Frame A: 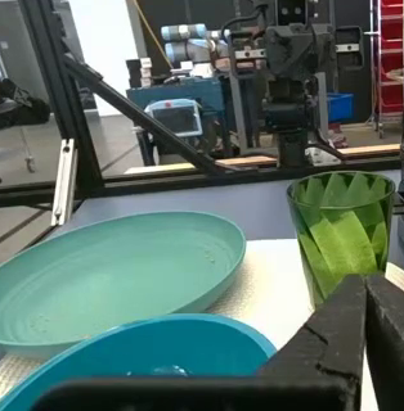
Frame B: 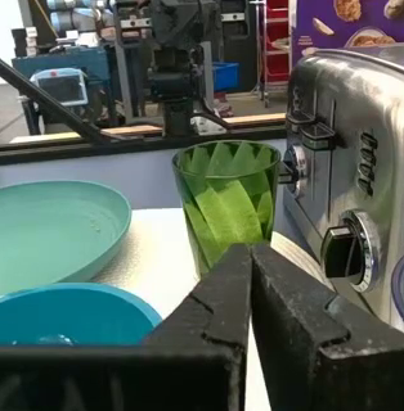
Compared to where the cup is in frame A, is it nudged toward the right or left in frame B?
left
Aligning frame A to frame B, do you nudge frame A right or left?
left
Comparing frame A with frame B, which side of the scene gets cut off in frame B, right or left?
left
